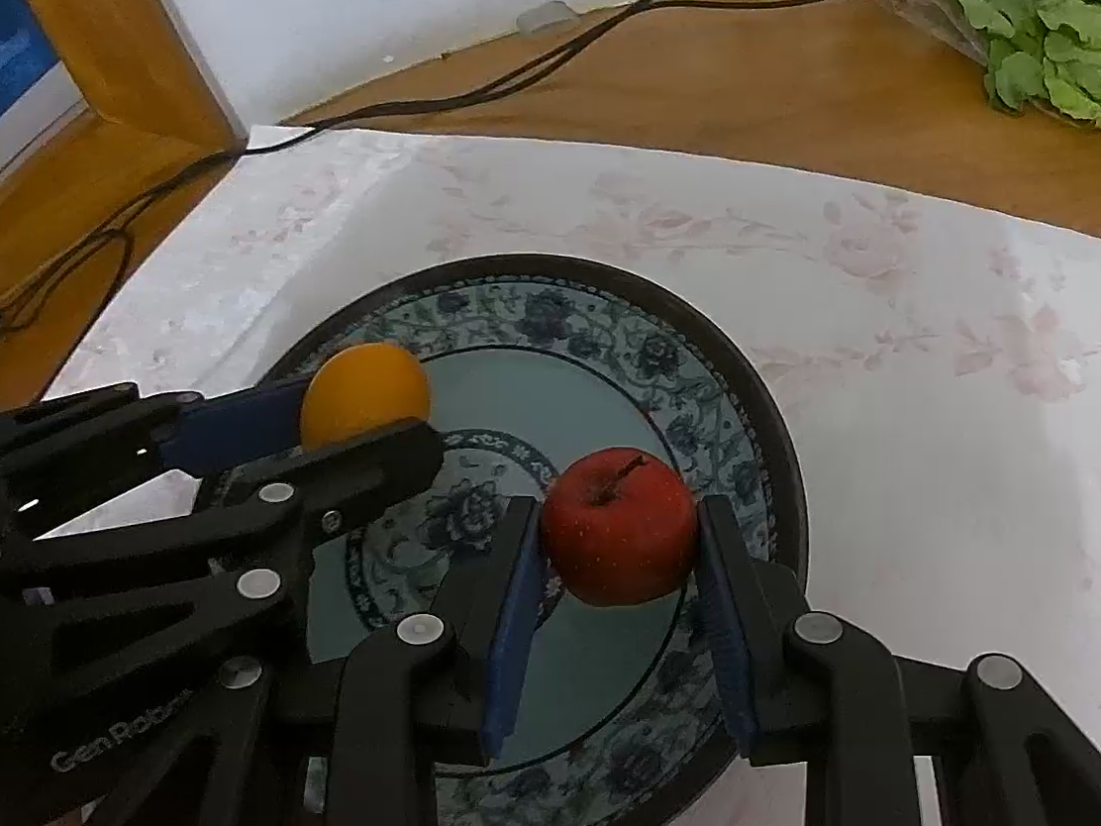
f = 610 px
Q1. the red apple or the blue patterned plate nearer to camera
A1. The red apple.

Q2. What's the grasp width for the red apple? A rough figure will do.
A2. Approx. 3 centimeters.

